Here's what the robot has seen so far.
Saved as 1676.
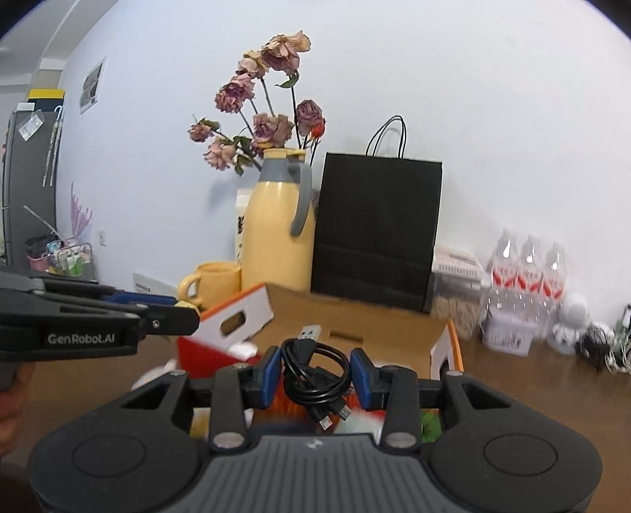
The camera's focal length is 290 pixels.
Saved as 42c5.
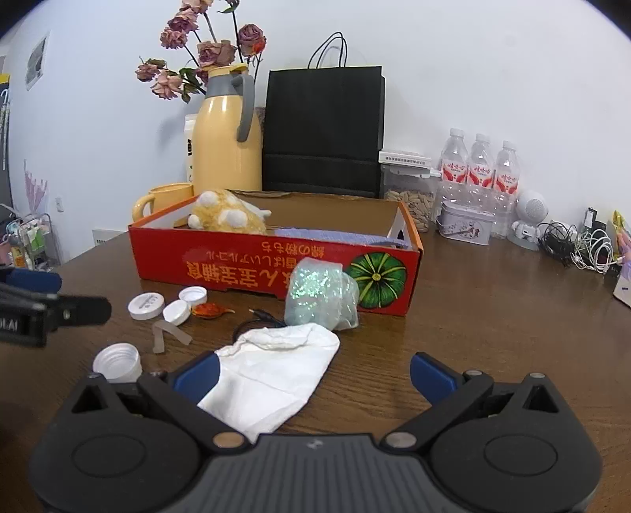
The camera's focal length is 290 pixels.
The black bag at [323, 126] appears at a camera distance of 54 centimeters.
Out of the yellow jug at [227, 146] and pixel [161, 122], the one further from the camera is pixel [161, 122].
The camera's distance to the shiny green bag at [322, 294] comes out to 22 centimeters.
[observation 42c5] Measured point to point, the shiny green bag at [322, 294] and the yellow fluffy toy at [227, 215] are 14 centimeters apart.
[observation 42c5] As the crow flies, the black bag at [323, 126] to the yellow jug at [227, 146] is 20 centimeters.
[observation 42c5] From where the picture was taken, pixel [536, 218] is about 51 centimeters away.
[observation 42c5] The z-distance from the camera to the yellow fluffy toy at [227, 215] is 29 centimeters.
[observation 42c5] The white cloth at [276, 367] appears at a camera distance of 20 centimeters.
